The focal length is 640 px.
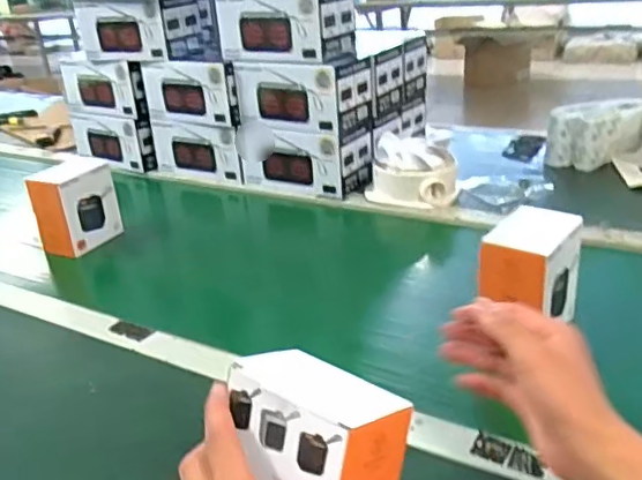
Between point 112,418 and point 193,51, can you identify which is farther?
point 193,51

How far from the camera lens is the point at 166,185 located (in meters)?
1.172

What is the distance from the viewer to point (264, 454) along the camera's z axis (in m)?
0.378

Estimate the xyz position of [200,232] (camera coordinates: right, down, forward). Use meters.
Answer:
(-0.214, -0.013, 1.137)

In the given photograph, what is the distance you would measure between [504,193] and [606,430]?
604mm

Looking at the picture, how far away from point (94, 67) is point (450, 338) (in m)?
0.885

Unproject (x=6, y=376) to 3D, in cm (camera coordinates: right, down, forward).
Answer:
(-30.5, 13.3, 62.0)

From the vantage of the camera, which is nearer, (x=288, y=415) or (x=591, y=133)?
(x=288, y=415)

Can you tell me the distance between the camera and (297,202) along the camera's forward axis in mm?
1009

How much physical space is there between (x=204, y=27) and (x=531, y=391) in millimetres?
922

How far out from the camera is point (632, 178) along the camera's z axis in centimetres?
97.4

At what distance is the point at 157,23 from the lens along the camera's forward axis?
1.015 metres

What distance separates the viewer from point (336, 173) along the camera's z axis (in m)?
0.963

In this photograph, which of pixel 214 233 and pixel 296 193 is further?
pixel 214 233

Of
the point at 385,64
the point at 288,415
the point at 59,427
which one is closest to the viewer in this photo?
the point at 288,415

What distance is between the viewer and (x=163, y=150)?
1.118m

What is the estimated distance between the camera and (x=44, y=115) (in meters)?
1.566

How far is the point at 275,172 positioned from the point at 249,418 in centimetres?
65.9

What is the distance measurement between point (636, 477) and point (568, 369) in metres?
0.071

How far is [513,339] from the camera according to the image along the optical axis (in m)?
0.411

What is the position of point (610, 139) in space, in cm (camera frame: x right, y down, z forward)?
(44.9, -15.7, 99.4)

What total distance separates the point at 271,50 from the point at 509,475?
2.298 ft

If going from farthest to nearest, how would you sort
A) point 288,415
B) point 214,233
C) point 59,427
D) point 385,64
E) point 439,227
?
1. point 214,233
2. point 385,64
3. point 439,227
4. point 59,427
5. point 288,415
